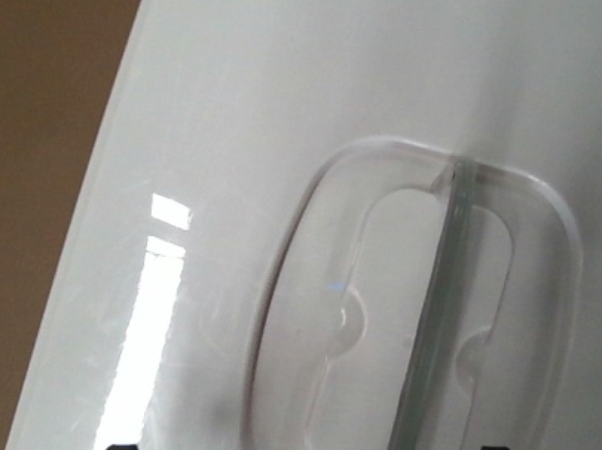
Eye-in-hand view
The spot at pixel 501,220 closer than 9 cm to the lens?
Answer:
No.
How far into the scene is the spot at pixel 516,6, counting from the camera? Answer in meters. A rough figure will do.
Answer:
Roughly 0.19 m.
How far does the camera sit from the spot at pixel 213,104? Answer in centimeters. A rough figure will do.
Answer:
Roughly 20 cm.
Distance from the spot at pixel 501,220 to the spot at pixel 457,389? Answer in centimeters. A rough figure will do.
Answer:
Roughly 6 cm.
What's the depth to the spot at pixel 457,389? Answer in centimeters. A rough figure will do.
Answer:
Roughly 18 cm.
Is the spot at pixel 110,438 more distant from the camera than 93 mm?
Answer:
Yes.
